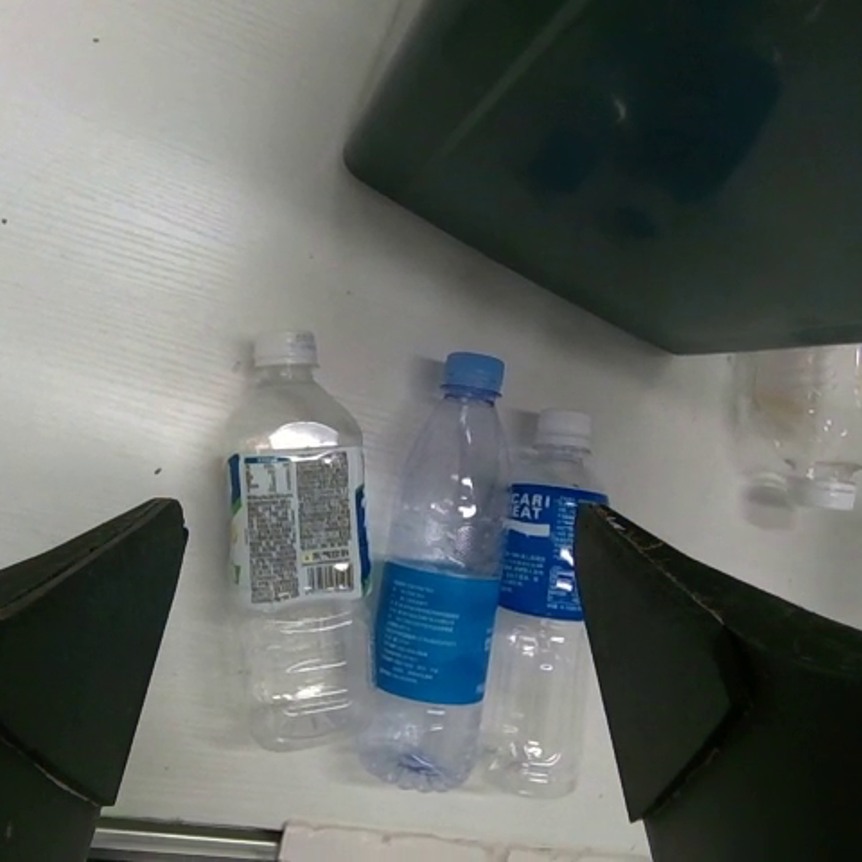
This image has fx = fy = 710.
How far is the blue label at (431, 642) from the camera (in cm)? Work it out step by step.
Real size ≈ 6.3 cm
Opposite edges: (423, 702), (442, 574)
Apparent size = √((442 − 423)² + (702 − 574)²) = 129 px
Depth = focal length × real size ÷ apparent size = 710 × 6.3 ÷ 129 = 34.7 cm
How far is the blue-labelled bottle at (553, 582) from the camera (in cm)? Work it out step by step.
Real size ≈ 20.7 cm
Opposite edges: (528, 795), (573, 413)
Apparent size = √((573 − 528)² + (795 − 413)²) = 385 px
Depth = focal length × real size ÷ apparent size = 710 × 20.7 ÷ 385 = 38.2 cm
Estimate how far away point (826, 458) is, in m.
0.451
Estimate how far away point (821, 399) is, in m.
0.443
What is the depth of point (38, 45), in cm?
34.0
